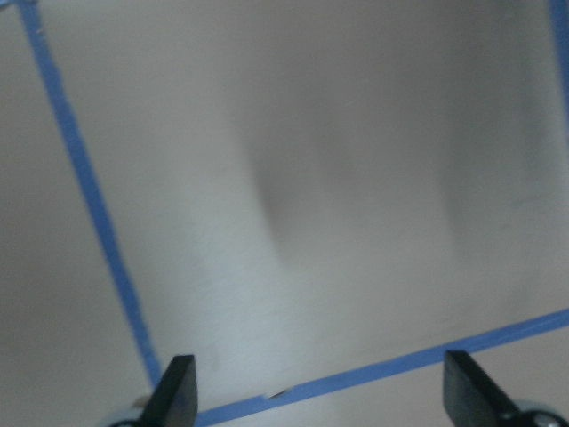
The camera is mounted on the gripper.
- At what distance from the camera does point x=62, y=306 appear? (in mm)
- Roughly 219 millimetres.
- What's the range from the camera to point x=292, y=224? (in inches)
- Roughly 8.3 inches.
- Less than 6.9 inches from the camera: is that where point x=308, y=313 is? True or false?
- False.
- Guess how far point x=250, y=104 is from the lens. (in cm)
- Roughly 19.8 centimetres.
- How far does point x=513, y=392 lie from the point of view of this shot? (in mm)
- Roughly 229 millimetres.
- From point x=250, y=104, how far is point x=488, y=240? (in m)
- Roughly 0.139 metres.
